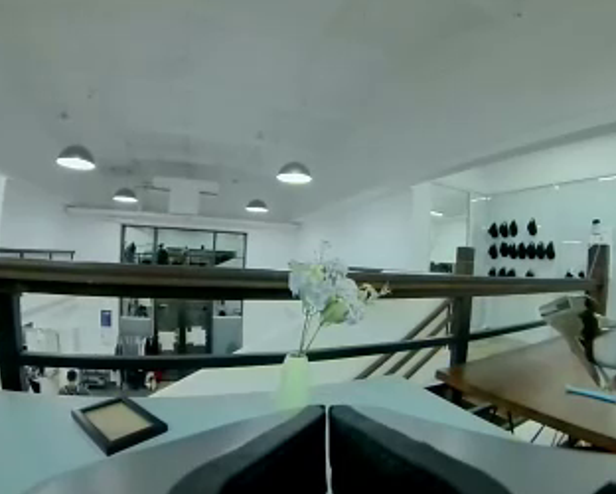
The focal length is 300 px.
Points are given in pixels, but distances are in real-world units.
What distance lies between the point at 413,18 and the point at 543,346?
125.58 inches

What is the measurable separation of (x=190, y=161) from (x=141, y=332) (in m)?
3.673

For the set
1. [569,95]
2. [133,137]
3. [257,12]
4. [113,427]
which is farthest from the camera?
[133,137]

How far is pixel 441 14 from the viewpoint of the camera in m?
2.462

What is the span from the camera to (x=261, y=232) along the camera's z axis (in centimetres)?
670.6

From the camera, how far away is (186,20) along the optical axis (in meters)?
2.554

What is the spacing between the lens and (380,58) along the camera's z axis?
10.480ft

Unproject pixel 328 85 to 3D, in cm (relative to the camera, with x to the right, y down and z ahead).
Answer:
(26.2, -214.3, 370.4)

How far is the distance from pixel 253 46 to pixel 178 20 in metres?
0.856

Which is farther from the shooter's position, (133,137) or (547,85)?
(133,137)

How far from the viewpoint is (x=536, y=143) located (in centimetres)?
228.5

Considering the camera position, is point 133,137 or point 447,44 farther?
point 133,137

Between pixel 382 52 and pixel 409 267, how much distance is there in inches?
109.36

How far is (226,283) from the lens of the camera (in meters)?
0.677

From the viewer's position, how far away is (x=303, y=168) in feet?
14.225

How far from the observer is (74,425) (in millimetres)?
377

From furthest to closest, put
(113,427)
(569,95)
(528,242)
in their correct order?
(528,242), (569,95), (113,427)

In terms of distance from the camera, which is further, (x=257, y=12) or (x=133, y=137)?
(x=133, y=137)

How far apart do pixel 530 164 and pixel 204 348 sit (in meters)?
7.291

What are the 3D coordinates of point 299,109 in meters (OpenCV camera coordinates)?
(-0.139, -2.016, 4.175)

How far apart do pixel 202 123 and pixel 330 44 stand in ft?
7.691

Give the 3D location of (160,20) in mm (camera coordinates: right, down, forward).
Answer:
(-1505, -2312, 2482)

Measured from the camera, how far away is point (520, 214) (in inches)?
155.30
